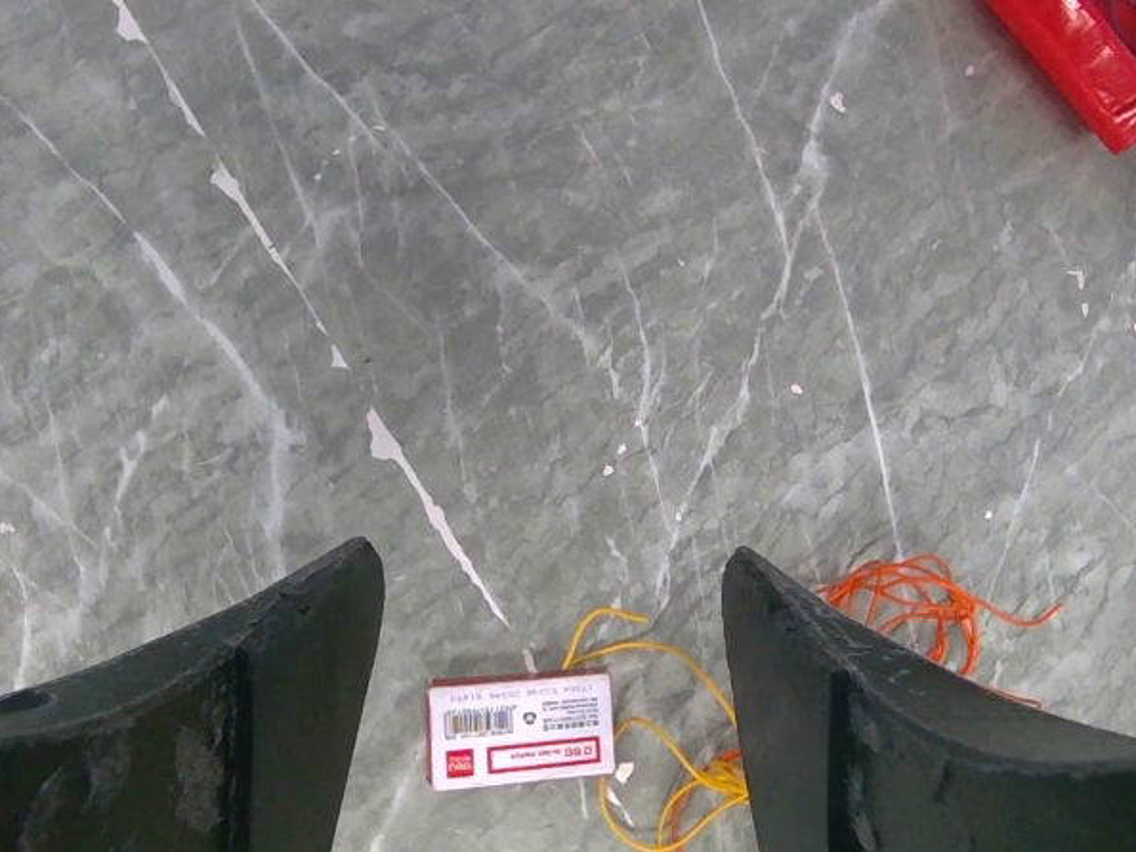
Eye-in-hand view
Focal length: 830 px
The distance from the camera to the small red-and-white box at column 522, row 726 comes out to 12.2 inches.
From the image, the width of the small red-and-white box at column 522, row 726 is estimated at 1.6 inches.
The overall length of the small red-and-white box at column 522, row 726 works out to 2.8 inches.
